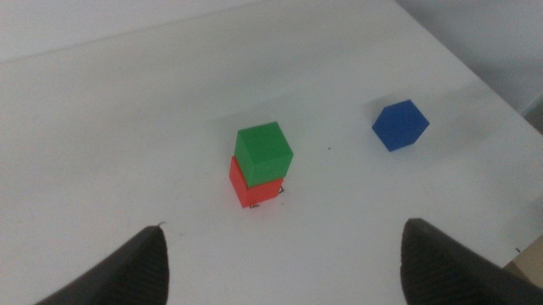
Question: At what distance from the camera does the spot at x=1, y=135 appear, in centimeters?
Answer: Estimated at 49.6 centimeters.

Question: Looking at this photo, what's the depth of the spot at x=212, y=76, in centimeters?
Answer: About 60.7 centimeters.

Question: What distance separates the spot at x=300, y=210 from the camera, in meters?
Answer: It's 0.498 meters away.

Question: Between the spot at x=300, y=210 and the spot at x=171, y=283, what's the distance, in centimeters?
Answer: Roughly 17.8 centimeters in a straight line.

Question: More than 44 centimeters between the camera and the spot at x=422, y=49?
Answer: Yes.

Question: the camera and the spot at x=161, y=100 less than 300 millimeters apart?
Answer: No.

